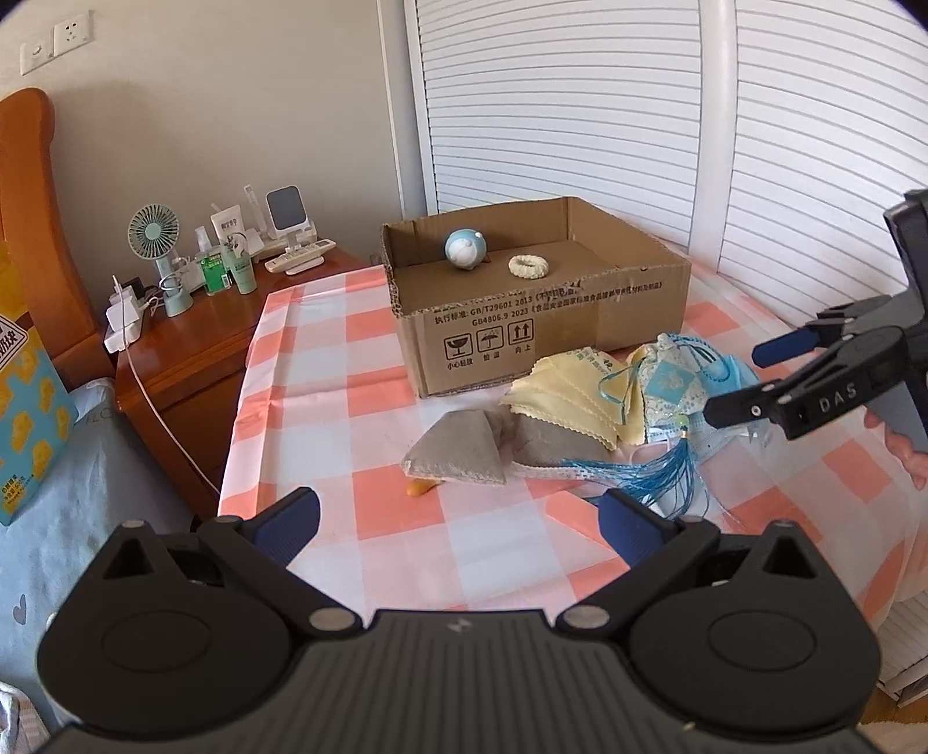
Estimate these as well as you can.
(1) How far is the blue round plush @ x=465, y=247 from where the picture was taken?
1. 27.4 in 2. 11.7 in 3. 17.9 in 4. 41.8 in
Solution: 3
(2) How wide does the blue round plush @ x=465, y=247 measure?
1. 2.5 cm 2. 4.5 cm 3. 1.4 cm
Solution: 2
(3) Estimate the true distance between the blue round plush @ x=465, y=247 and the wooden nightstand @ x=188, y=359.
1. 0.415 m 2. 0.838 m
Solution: 1
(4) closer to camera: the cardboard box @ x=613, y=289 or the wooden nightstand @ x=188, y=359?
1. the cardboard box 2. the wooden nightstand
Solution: 1
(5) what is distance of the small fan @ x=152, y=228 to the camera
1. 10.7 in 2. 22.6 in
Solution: 2
